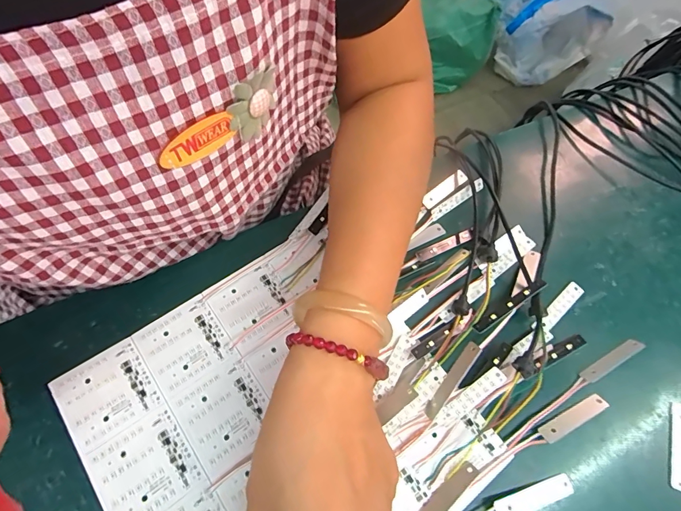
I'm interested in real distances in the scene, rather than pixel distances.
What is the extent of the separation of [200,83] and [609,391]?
34.0 centimetres

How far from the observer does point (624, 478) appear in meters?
0.271

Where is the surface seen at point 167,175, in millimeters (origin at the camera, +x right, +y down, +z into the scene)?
(-87, -40, 199)

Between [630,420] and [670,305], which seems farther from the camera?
[670,305]

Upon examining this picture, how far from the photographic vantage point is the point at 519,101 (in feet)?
5.058

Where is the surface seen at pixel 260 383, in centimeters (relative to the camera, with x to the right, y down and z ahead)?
(-5.7, 9.1, 28.1)

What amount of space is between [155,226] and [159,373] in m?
0.118

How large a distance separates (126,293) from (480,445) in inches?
11.09

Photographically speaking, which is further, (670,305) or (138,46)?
(670,305)

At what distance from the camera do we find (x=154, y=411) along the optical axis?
268 millimetres

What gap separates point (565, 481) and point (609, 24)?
1.530 meters

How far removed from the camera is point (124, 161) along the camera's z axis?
18.3cm

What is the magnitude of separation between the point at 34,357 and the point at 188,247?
5.00 inches

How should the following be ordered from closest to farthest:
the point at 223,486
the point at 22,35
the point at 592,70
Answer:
the point at 22,35, the point at 223,486, the point at 592,70

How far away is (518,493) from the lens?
0.255 metres

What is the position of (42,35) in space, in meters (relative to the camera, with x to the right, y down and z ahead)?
(-0.108, -0.080, 0.144)

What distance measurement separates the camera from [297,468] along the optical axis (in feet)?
0.627

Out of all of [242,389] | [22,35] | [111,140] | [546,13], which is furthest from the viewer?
[546,13]

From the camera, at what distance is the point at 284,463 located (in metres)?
0.193

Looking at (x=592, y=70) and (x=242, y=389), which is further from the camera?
(x=592, y=70)

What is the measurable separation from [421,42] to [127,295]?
28.6cm

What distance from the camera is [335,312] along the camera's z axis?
215 mm

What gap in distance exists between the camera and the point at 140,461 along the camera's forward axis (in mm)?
254
